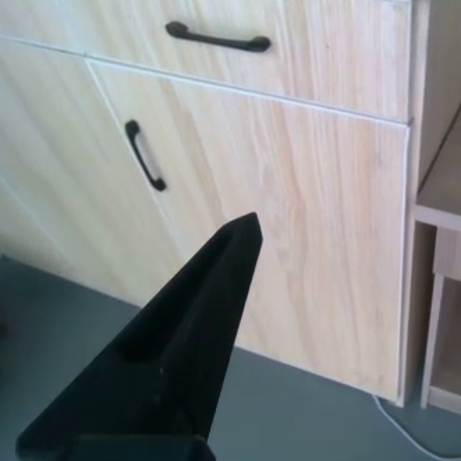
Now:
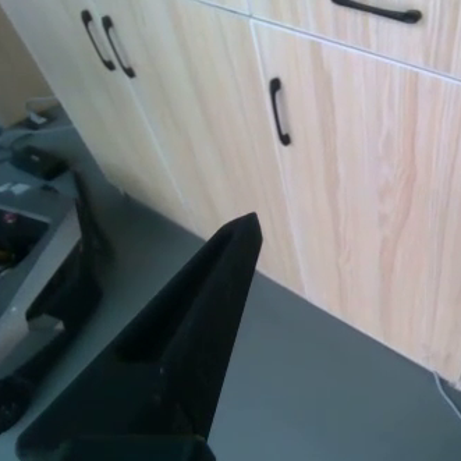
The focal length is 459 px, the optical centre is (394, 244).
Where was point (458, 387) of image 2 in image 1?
[399, 404]
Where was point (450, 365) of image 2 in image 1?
[385, 385]
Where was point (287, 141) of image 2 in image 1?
[162, 186]
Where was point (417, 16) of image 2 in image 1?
[265, 43]
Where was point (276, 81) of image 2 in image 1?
[132, 124]
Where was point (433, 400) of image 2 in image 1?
[376, 422]
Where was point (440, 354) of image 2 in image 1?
[373, 376]
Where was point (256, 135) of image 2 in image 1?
[128, 183]
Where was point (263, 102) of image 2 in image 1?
[125, 147]
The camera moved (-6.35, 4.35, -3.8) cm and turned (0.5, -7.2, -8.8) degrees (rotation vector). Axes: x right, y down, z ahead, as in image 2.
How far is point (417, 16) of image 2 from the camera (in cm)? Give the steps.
Match in image 1: (265, 43)
Lens distortion: small
Without the rotation = (265, 43) rotated by (-0.5, 7.2, 8.8) degrees = (356, 40)
Shift in x = 356 - 417 = -61 px
Pixels from centre = 356 - 394 = -38 px
Depth = (focal length × move right - pixels from centre × move ahead) / shift = (459 × (-6.35) - (-38) × (-3.8)) / (-61) = (-2914.65 - 144.4) / (-61) = -3059.05 / (-61) = 50.1 cm
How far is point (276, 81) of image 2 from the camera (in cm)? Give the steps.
Match in image 1: (132, 124)
Lens distortion: small
Without the rotation = (132, 124) rotated by (-0.5, 7.2, 8.8) degrees = (223, 103)
Shift in x = 223 - 276 = -53 px
Pixels from centre = 223 - 394 = -171 px
Depth = (focal length × move right - pixels from centre × move ahead) / shift = (459 × (-6.35) - (-171) × (-3.8)) / (-53) = (-2914.65 - 649.8) / (-53) = -3564.45 / (-53) = 67.3 cm
